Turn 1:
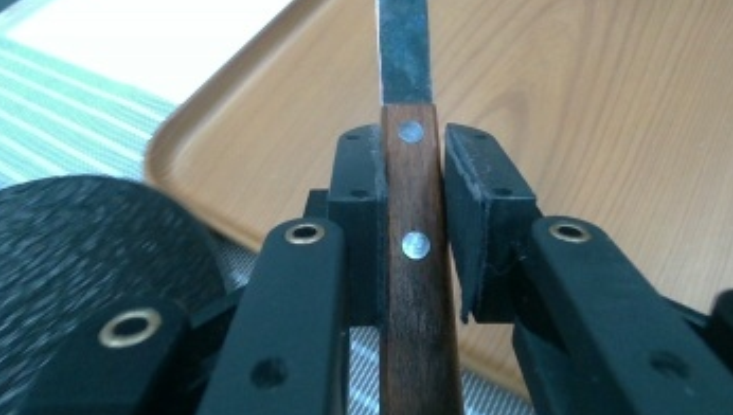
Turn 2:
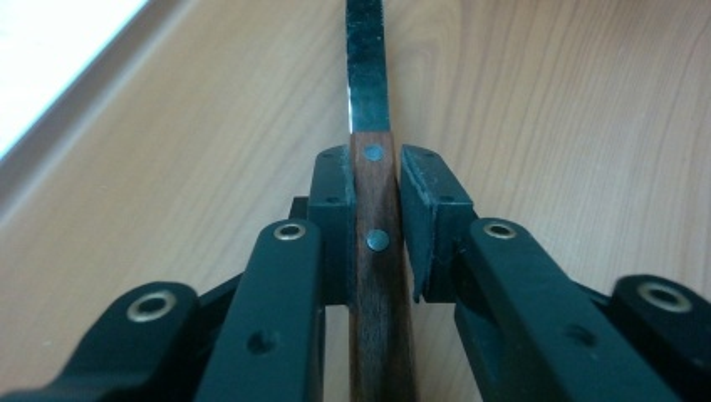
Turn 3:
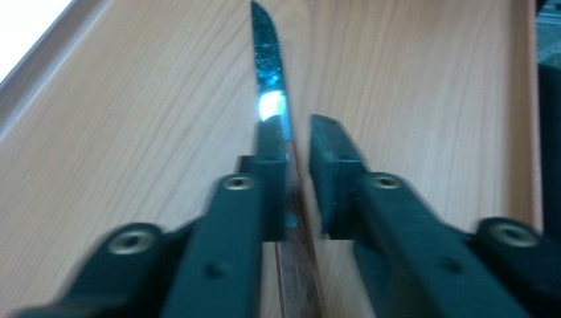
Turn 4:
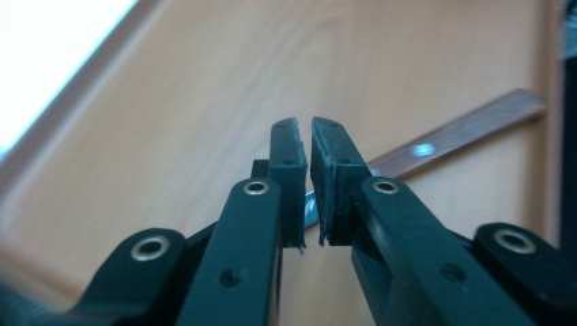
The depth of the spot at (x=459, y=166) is 14cm.
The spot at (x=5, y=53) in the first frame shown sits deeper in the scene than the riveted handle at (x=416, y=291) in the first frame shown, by 24cm.
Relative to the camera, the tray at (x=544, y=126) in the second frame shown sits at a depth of 14cm.
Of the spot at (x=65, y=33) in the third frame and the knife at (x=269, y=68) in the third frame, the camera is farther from the spot at (x=65, y=33) in the third frame.
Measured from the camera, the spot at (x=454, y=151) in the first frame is 10cm away.
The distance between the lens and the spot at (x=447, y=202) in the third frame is 12cm.
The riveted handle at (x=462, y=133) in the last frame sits 14cm from the camera.
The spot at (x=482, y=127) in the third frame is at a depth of 13cm.
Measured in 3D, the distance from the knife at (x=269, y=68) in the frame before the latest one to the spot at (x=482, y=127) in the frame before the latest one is 11cm.
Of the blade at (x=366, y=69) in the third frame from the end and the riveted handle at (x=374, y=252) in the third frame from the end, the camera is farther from the blade.
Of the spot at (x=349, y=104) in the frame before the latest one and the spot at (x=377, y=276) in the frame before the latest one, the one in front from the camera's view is the spot at (x=377, y=276) in the frame before the latest one.
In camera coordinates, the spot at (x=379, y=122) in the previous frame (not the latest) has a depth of 14cm.
